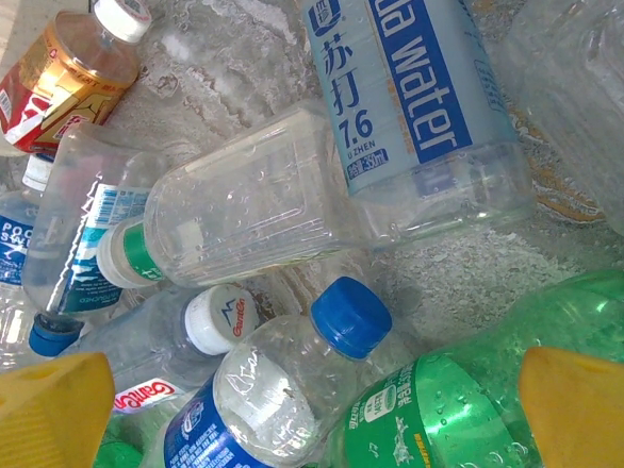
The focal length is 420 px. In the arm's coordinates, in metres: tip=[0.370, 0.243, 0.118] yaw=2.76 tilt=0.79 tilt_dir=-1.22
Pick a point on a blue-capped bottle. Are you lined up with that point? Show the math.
Blue-capped bottle: pixel (432, 159)
Spot straight below the gripper: (446, 317)
Offset right in the picture ~ 0.016 m (measured parallel to the ground, though from here the point appears left of the landing spot)
Offset up in the picture ~ 0.054 m
Picture right, in the arm's axes = (cos(yaw), sin(yaw)) = (cos(2.76), sin(2.76)) = (-0.928, 0.372)
Picture up, in the arm's axes = (-sin(yaw), cos(yaw)) = (-0.372, -0.928)
Move = offset right * picture right + offset up * picture up = 0.016 * (-0.928, 0.372) + 0.054 * (-0.372, -0.928) = (-0.035, -0.044) m
New position = tip + move = (0.370, 0.243) + (-0.035, -0.044) = (0.335, 0.199) m
Distance to move = sqrt((-0.035)**2 + (-0.044)**2) = 0.056 m
Lined up (within 0.02 m)? 0.056 >= 0.02, so no
